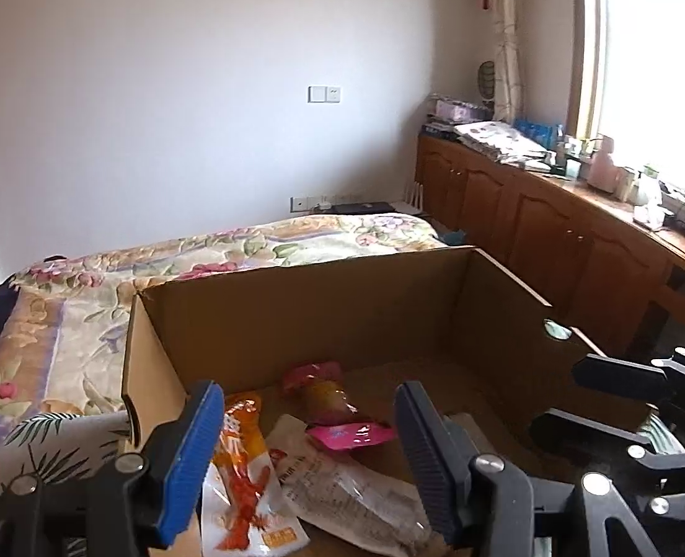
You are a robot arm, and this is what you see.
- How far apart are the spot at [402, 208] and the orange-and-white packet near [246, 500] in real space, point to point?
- about 210.2 centimetres
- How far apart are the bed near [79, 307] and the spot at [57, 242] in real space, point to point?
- about 119.6 centimetres
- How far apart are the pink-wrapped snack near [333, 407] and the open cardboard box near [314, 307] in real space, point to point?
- about 8.4 centimetres
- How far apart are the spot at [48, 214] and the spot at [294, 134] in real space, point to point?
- about 136.8 centimetres
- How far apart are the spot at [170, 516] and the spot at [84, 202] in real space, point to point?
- about 201.9 centimetres
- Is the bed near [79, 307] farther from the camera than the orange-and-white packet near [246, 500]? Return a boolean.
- true
